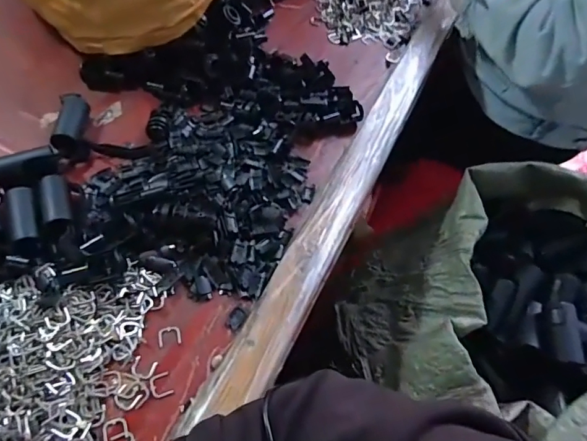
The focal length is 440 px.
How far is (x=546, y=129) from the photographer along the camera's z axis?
2.230 feet

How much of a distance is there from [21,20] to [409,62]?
1.770 feet

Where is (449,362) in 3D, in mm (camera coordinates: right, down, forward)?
(151, 137, 435)

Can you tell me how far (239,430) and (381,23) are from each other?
62.0 centimetres

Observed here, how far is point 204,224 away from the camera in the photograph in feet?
1.400

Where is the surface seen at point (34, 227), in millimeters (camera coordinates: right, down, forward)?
(-244, 7, 398)

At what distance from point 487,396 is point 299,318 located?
20.9 centimetres

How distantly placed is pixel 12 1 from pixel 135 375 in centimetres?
56.4

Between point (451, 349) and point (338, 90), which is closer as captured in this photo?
point (451, 349)

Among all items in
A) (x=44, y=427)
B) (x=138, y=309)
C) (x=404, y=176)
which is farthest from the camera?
(x=404, y=176)

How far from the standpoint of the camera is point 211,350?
382 millimetres

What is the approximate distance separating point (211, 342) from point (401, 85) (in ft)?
1.339

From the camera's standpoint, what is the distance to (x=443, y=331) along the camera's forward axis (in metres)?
0.446

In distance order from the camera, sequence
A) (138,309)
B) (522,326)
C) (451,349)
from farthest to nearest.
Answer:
(522,326) → (451,349) → (138,309)

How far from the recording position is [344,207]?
46.8 cm

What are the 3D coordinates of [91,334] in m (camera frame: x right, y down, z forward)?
(-0.173, 0.097, 0.364)

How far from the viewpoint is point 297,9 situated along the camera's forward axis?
687 millimetres

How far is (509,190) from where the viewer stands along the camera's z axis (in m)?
0.584

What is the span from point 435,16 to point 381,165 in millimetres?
327

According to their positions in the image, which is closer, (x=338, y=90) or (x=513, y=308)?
(x=513, y=308)

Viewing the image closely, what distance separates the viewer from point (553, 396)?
1.601ft

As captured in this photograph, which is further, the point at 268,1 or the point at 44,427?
the point at 268,1

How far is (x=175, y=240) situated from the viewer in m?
0.423
